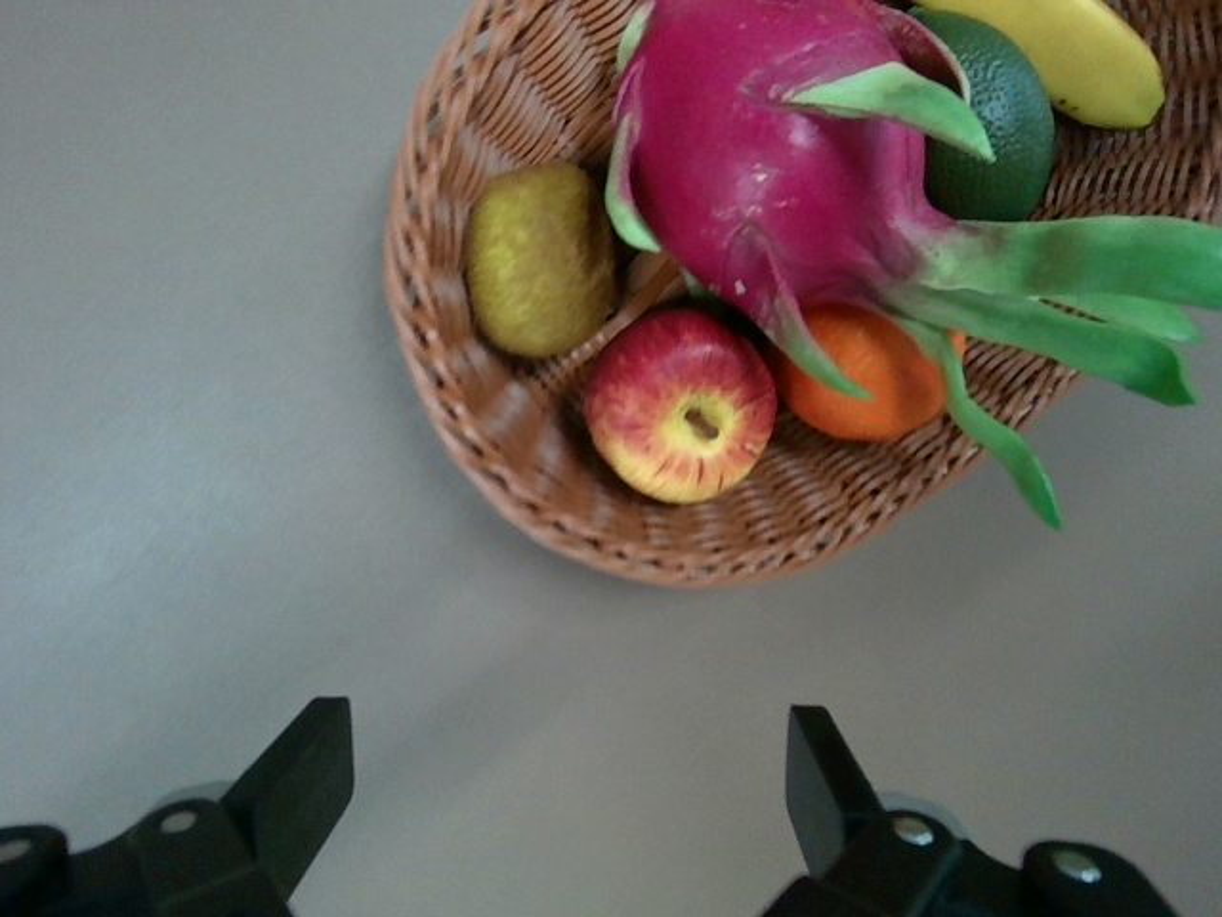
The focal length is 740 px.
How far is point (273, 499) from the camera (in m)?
0.327
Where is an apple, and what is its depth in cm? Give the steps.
Location: (682, 405)
Edge pixels: (614, 340), (748, 474)
Size in pixels = √((748 − 614)² + (474 − 340)²) = 190 px
True size ≈ 7.0 cm
Depth = focal length × true size / size in pixels = 740 × 7.0 / 190 = 27.3 cm
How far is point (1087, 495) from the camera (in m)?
0.381
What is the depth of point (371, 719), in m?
0.355
